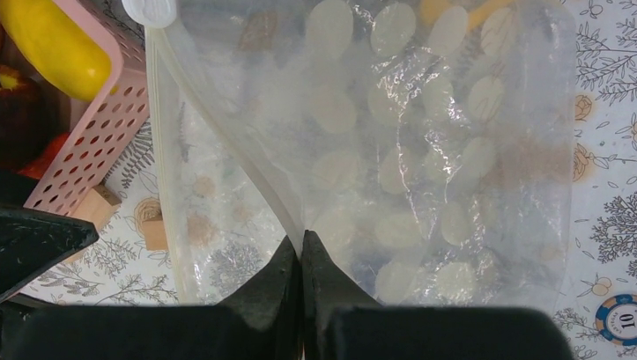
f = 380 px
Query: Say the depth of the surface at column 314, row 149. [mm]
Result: Maybe 296 millimeters.
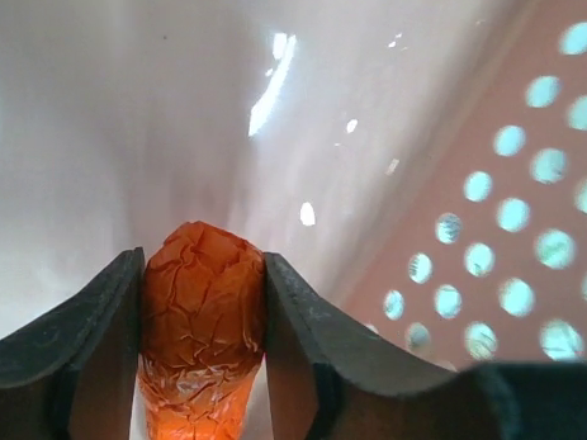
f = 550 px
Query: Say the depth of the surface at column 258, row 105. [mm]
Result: Maybe 159 millimeters.
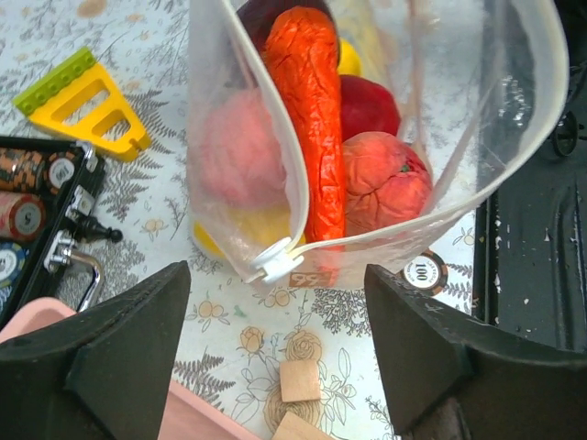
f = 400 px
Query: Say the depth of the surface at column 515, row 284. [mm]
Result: Maybe 299 millimeters.
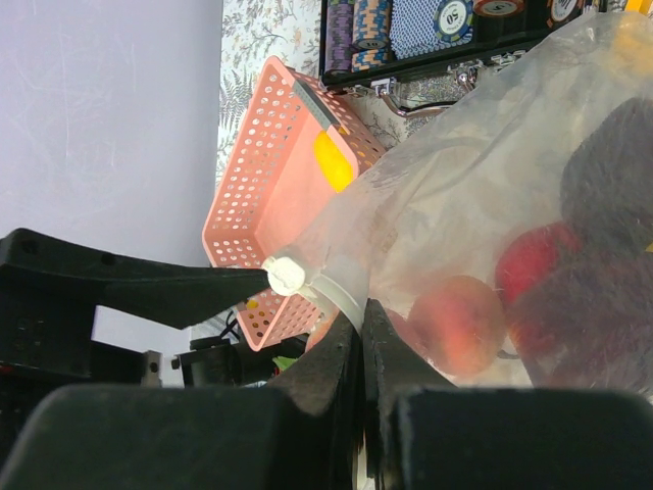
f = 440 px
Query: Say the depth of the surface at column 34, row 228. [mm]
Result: Maybe 737 millimeters.
